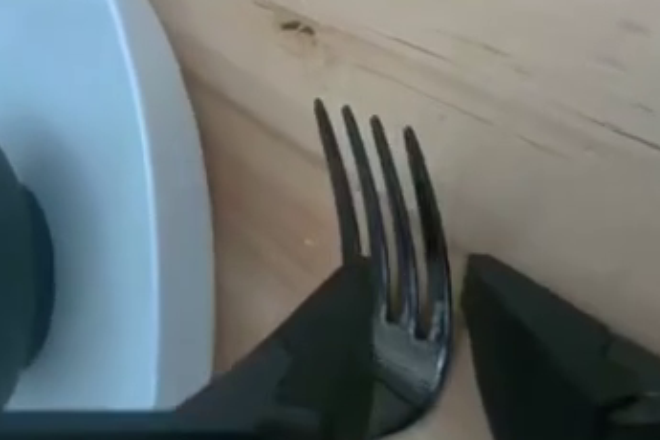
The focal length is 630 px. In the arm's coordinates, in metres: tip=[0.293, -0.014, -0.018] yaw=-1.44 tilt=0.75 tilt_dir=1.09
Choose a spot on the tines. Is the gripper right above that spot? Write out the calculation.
Tines: pixel (379, 198)
Where the gripper would land: (421, 278)
Error right in the image ≈ -0.008 m
Error up in the image ≈ 0.014 m
Image right, in the arm's axes = (cos(yaw), sin(yaw)) = (cos(-1.44), sin(-1.44)) = (0.130, -0.991)
Image up, in the arm's axes = (-sin(yaw), cos(yaw)) = (0.991, 0.130)
Move = error right × image right + error up × image up = -0.008 × (0.130, -0.991) + 0.014 × (0.991, 0.130) = (0.013, 0.010) m
New position = tip + move = (0.293, -0.014) + (0.013, 0.010) = (0.306, -0.004) m
Distance to move = √(0.013² + 0.010²) = 0.016 m
Lined up (within 0.02 m)? 0.016 < 0.02, so yes
